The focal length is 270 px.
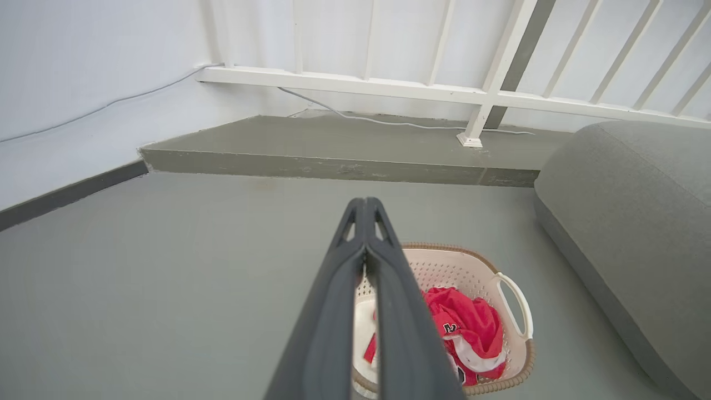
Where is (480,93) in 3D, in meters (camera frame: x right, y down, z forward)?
(0.388, -0.299, 0.825)

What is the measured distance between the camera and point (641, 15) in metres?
0.750

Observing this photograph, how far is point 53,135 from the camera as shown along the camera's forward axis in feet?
1.884

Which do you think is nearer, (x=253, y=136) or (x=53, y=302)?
(x=53, y=302)

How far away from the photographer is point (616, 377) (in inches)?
18.67

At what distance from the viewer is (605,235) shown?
52.3 centimetres

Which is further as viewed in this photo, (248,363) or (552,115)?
(552,115)

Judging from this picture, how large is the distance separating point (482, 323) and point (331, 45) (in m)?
0.865

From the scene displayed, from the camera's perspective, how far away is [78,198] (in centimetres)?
66.7

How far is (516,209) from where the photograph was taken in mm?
815

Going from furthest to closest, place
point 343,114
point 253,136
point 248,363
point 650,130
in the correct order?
point 343,114 > point 253,136 > point 650,130 > point 248,363

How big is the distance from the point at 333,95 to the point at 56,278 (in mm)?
891

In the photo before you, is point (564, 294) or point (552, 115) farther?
point (552, 115)

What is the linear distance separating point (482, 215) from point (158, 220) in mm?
853

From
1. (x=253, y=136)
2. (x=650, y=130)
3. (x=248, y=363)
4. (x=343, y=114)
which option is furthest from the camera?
(x=343, y=114)

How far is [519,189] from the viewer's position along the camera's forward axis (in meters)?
0.891

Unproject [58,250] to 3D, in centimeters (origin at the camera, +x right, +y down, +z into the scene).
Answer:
(-63.7, 13.1, 55.7)

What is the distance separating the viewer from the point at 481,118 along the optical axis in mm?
884

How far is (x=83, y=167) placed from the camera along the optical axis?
0.651 metres

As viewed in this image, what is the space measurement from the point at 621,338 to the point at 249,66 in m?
1.115

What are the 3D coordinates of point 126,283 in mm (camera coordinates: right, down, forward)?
(-452, 184, 527)

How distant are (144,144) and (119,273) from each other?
0.362 meters

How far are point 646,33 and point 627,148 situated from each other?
0.591 m
